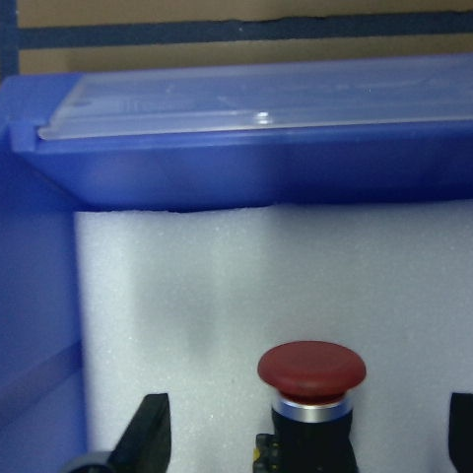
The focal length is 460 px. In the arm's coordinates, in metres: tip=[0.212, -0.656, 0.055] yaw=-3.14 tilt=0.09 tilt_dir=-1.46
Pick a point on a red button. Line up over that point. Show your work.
Red button: at (309, 371)
Where the gripper would land: (313, 402)
Offset right in the image ≈ -0.002 m
Offset up in the image ≈ 0.012 m
Image right, in the arm's axes = (cos(yaw), sin(yaw)) = (cos(-3.14), sin(-3.14)) = (-1.000, -0.002)
Image up, in the arm's axes = (-sin(yaw), cos(yaw)) = (0.002, -1.000)
Move = offset right × image right + offset up × image up = -0.002 × (-1.000, -0.002) + 0.012 × (0.002, -1.000) = (0.002, -0.012) m
Goal = tip + move = (0.212, -0.656) + (0.002, -0.012) = (0.214, -0.668) m
Distance to move = √(0.002² + (-0.012)²) = 0.012 m
Lined up before moving (within 0.02 m)? 0.012 < 0.02, so yes
